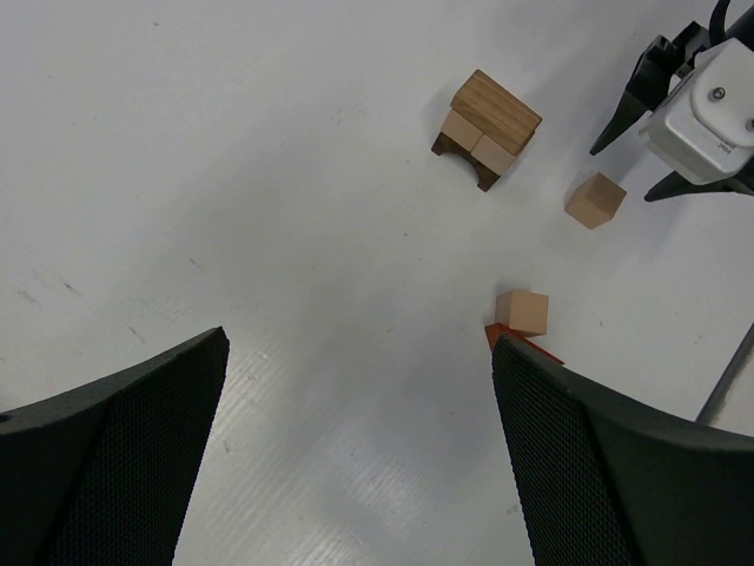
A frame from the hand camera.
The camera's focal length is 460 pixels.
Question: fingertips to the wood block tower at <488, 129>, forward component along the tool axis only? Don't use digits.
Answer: eight inches

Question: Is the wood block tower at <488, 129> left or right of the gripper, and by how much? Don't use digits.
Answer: right: three inches

